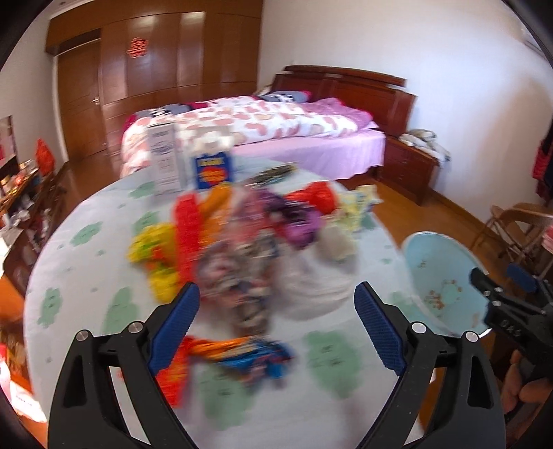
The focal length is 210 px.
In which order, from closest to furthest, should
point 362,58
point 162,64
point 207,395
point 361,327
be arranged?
point 207,395
point 361,327
point 362,58
point 162,64

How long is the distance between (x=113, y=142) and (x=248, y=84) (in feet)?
8.057

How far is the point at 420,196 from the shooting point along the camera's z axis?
1568mm

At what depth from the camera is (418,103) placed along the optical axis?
58.14 inches

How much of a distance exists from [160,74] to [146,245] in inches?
131.91

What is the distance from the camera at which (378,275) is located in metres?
0.225

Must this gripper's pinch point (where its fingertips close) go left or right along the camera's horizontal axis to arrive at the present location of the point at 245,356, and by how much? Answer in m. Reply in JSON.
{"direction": "left", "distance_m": 0.023}

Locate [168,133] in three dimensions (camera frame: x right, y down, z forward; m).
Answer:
(-0.179, -0.154, 0.296)

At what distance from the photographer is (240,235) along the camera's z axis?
0.672 ft

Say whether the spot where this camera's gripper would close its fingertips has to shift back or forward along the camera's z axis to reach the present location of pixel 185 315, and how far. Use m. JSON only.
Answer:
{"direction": "back", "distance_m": 0.044}

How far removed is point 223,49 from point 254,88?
0.994m

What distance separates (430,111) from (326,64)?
4.753ft

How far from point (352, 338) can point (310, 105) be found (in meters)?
2.004

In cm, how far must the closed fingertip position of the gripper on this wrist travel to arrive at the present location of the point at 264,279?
5.2

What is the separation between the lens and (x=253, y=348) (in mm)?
140

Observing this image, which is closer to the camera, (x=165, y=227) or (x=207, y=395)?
(x=207, y=395)

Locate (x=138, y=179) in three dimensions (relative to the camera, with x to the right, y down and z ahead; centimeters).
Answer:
(-30.4, -10.4, 38.8)

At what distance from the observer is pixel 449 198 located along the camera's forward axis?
5.321 ft

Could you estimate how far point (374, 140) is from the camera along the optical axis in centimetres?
155.5

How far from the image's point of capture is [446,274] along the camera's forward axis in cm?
33.0

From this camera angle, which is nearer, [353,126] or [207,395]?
[207,395]

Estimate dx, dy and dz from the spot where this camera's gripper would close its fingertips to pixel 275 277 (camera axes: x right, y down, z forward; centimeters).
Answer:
(0.0, 1.1, 6.1)

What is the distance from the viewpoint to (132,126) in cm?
99.2

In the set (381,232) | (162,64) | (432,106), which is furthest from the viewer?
(162,64)

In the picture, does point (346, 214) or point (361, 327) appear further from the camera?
point (346, 214)

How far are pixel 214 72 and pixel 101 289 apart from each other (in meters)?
3.629

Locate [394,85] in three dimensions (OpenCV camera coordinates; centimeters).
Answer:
(116.8, -140.2, 152.1)
